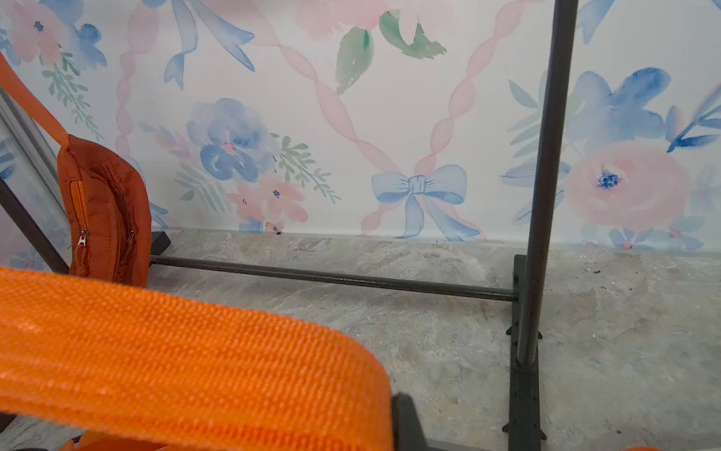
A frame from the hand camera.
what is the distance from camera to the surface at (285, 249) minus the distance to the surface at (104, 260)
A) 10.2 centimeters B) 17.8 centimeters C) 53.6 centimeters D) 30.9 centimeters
A) 10.2 centimeters
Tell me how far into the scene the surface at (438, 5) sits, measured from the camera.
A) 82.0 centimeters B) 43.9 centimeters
B) 43.9 centimeters
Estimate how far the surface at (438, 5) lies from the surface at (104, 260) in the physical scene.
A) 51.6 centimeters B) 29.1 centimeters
A) 51.6 centimeters
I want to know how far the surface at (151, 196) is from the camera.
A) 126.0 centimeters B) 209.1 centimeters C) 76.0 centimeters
C) 76.0 centimeters
